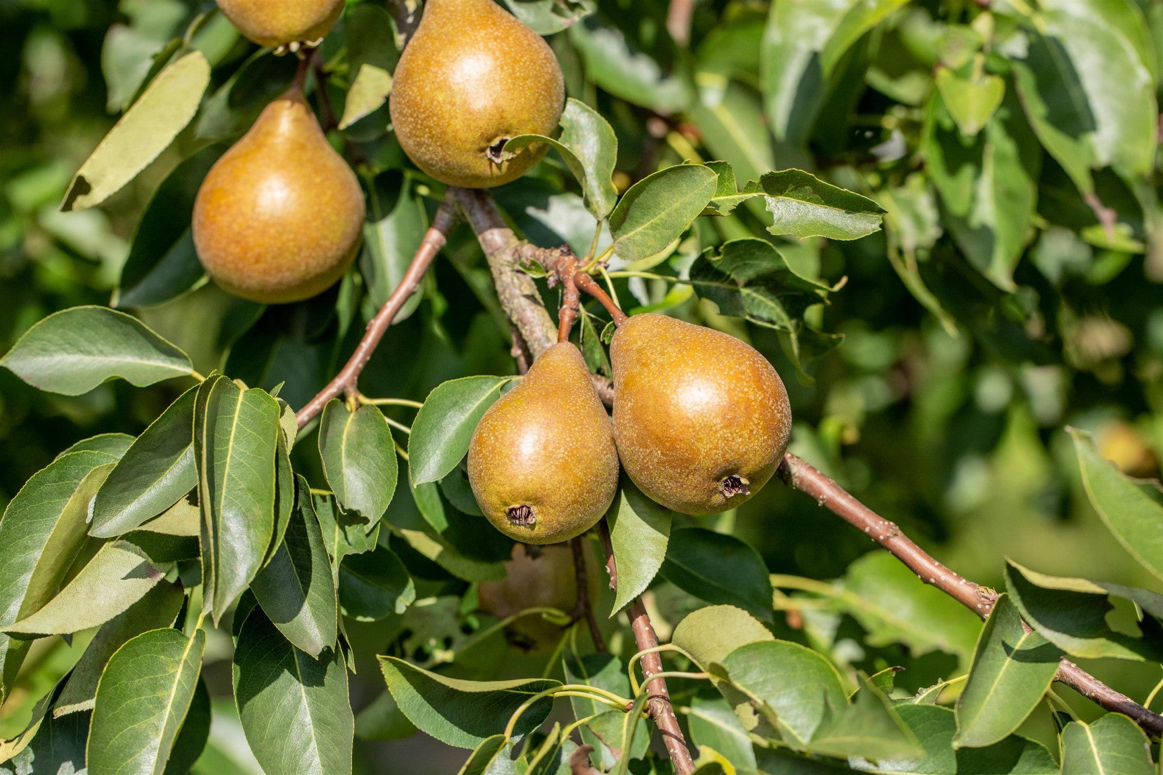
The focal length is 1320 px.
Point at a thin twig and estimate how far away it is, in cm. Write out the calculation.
Pixel: (384, 315)
Edge pixels: (302, 427), (453, 210)
Size in pixels = sqrt((453 - 302)^2 + (427 - 210)^2) = 264 px
Real size ≈ 10.9 cm
Distance from the camera = focal length * real size / size in pixels = 1320 * 10.9 / 264 = 54.5 cm
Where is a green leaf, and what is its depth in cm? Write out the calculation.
Pixel: (234, 485)
Edge pixels: (218, 619), (236, 387)
Size in pixels = sqrt((236 - 218)^2 + (619 - 387)^2) = 233 px
Real size ≈ 7.8 cm
Distance from the camera = focal length * real size / size in pixels = 1320 * 7.8 / 233 = 44.2 cm
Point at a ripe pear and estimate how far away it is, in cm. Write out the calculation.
Pixel: (279, 208)
Edge pixels: (261, 301), (300, 92)
Size in pixels = sqrt((300 - 261)^2 + (301 - 92)^2) = 213 px
Real size ≈ 9.0 cm
Distance from the camera = focal length * real size / size in pixels = 1320 * 9.0 / 213 = 55.8 cm
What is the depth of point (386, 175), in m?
0.616
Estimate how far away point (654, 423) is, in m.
0.458
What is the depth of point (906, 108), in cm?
72.8
